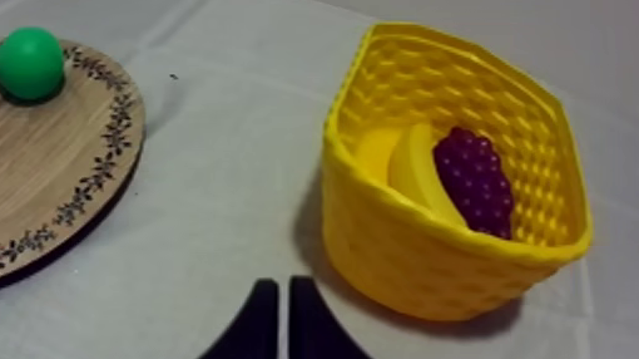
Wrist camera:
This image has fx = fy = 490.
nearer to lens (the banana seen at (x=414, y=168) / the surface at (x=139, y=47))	banana seen at (x=414, y=168)
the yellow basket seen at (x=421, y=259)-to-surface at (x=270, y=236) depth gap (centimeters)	8
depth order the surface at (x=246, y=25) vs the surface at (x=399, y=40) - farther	surface at (x=246, y=25)
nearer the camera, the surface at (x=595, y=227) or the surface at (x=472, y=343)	surface at (x=472, y=343)
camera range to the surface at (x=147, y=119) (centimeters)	39
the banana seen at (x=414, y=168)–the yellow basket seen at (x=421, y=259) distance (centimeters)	13
